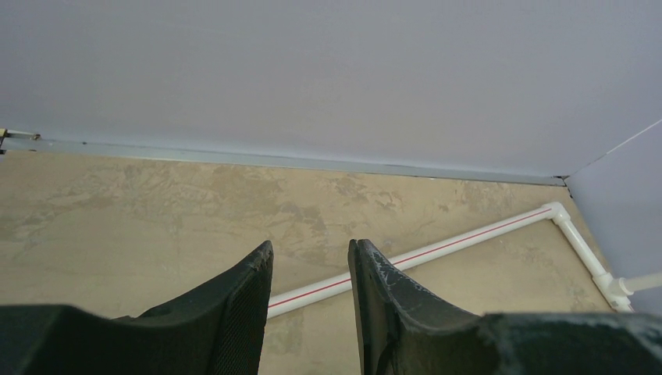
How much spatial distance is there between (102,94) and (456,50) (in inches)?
18.93

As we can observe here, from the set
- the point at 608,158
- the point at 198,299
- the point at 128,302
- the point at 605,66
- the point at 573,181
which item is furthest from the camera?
the point at 573,181

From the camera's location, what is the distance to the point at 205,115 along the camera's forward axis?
501mm

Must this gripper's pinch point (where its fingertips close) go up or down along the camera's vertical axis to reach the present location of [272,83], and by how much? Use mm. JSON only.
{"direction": "up", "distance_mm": 174}

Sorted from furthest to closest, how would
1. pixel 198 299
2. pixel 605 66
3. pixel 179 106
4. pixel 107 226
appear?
pixel 605 66
pixel 179 106
pixel 107 226
pixel 198 299

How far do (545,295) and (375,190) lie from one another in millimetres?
382

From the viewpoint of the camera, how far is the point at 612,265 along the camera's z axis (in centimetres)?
77.4

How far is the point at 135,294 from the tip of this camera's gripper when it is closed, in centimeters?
37.6

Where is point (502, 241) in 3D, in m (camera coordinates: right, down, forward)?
(0.333, 0.102, 0.669)

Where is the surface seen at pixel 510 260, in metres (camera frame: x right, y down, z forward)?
(0.342, 0.136, 0.651)

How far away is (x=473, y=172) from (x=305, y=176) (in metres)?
0.397

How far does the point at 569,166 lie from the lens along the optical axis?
2.707 feet

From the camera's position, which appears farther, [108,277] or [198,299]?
[108,277]

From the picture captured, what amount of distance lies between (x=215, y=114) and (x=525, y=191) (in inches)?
27.07

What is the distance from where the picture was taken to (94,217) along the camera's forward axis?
1.458ft

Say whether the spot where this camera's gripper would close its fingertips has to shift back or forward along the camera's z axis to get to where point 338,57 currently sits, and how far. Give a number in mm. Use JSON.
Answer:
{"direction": "forward", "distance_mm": 295}

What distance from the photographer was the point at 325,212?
1.862ft

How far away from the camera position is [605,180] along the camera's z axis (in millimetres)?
801

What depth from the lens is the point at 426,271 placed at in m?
0.574

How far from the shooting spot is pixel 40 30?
0.356 metres

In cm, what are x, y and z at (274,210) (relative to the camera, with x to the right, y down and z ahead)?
(-9.9, 3.1, 53.8)

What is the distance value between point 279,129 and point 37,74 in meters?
0.309

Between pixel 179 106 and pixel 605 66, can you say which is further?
pixel 605 66

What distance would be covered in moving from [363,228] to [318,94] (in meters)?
0.233

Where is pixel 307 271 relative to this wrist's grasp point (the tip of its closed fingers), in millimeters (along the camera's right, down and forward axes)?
(-35, 96, 356)

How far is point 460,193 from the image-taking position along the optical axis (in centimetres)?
69.8

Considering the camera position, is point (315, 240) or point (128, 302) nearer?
point (128, 302)
